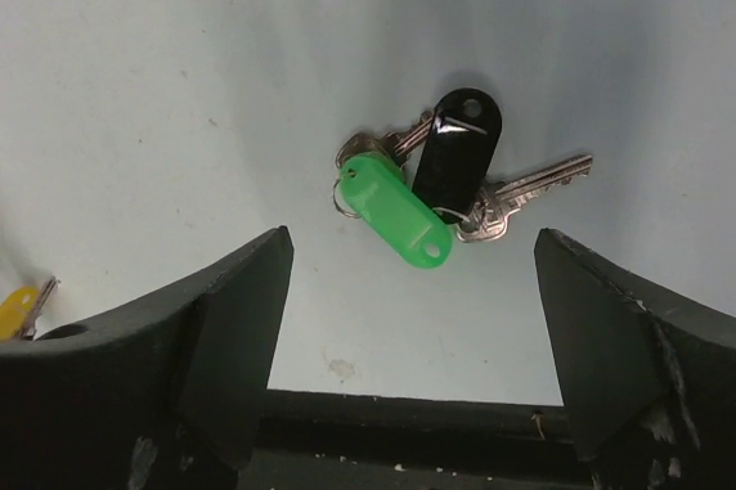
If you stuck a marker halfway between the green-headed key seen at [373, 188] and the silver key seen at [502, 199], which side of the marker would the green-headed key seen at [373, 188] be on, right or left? left
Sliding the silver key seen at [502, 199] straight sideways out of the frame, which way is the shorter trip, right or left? right
